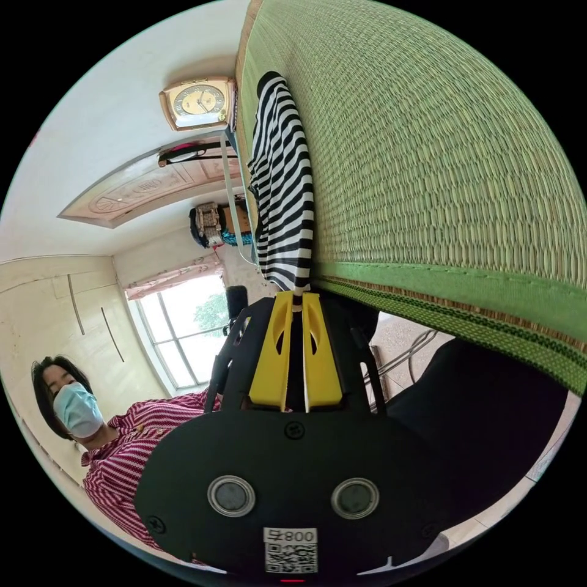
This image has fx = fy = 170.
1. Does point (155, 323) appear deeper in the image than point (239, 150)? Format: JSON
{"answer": true}
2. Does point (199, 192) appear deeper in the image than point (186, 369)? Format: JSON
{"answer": false}
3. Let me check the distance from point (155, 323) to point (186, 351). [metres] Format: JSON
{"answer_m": 0.79}
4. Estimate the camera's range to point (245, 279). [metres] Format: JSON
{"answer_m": 2.60}
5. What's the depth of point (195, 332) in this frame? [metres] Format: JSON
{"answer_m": 2.74}
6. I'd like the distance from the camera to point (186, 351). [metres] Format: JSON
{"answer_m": 2.79}
